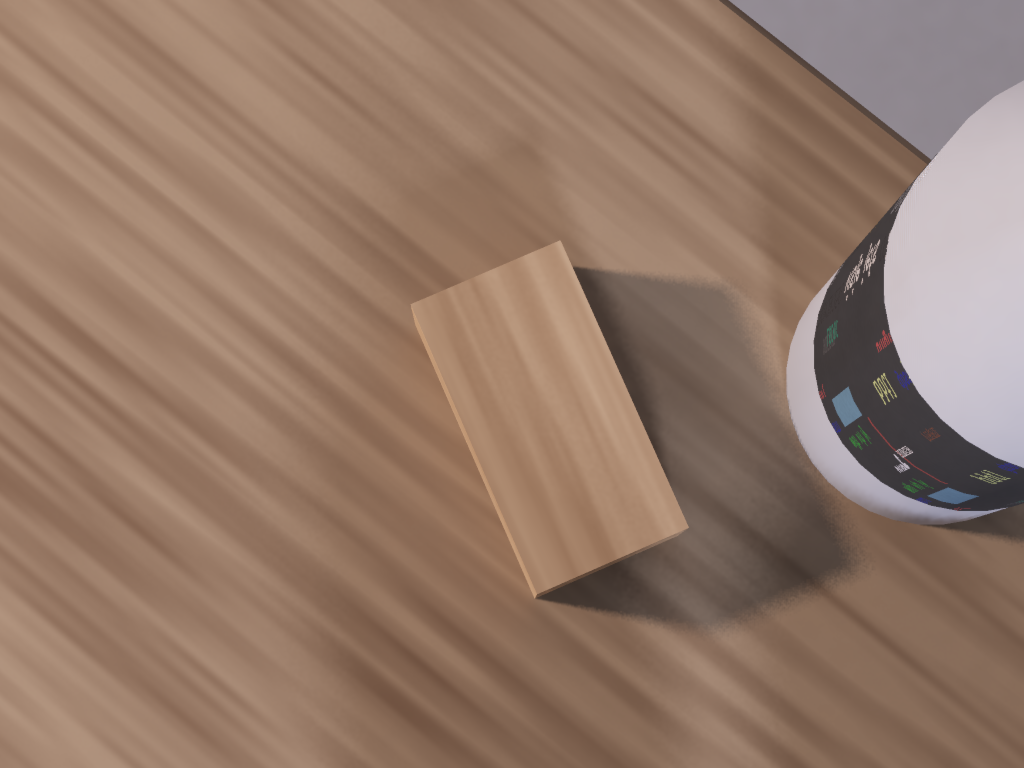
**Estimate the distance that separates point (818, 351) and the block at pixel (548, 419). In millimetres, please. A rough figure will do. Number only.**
56

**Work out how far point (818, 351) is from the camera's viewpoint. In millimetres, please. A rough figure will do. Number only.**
408

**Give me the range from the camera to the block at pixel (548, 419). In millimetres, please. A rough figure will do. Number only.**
426

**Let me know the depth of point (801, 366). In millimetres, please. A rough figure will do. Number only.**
432

